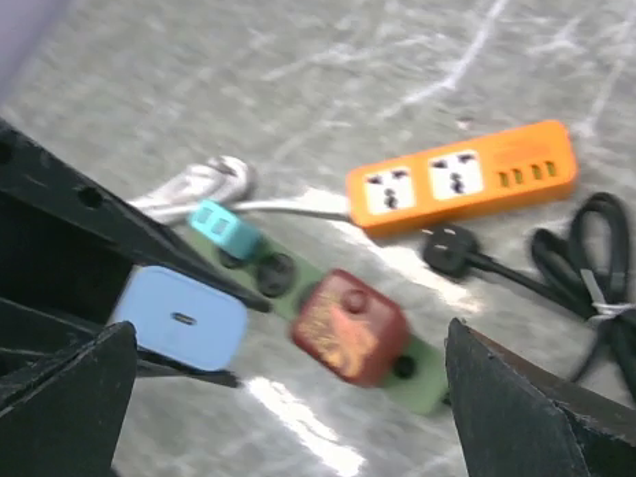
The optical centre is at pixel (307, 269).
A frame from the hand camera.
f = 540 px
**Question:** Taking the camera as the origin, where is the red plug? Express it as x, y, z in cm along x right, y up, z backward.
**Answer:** [2.6, -3.5, -32.8]

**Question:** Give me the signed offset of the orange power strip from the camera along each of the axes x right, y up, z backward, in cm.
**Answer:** [15.2, 7.2, -37.7]

